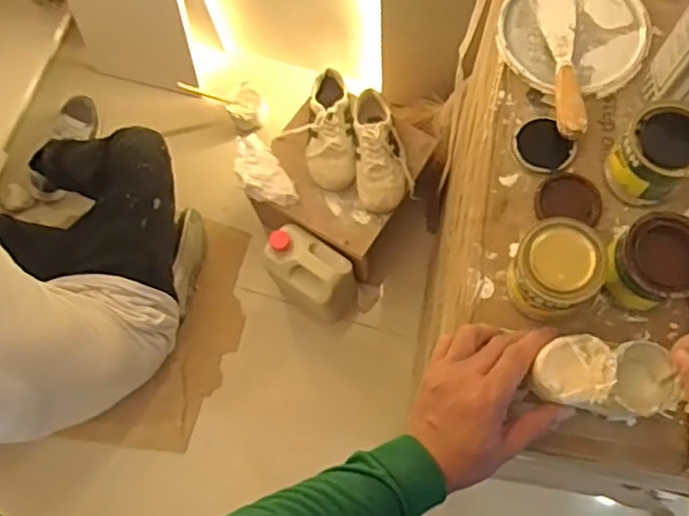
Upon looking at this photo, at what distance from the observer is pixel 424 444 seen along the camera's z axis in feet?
1.73

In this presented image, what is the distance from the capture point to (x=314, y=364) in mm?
1500

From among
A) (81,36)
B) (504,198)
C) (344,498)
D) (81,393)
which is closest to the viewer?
(344,498)

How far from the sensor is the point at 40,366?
1027mm

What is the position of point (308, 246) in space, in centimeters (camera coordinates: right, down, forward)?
(-7.0, -2.4, 128.1)

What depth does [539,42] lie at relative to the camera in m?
0.65

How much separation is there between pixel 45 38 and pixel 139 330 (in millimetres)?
775

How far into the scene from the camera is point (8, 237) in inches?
49.20

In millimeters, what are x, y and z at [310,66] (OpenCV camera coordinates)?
(-79, -446, 1496)

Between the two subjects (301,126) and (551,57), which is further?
(301,126)

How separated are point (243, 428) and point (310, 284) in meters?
0.39

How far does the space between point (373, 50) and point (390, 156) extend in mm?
337

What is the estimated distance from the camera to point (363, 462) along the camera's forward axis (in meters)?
0.53

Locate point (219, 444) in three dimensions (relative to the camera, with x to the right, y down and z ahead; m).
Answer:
(-0.270, 0.406, 1.423)

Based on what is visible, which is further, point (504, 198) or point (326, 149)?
point (326, 149)

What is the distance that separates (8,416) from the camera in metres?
1.01

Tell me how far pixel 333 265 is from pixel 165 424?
51.5 cm

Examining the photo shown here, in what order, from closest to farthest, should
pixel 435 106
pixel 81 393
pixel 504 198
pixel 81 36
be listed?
pixel 504 198, pixel 81 393, pixel 435 106, pixel 81 36

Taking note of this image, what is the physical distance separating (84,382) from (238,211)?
1.791 feet

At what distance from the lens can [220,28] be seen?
1.45 m

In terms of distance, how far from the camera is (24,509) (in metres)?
1.70

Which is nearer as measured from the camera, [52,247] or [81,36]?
[52,247]

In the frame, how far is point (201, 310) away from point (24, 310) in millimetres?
467
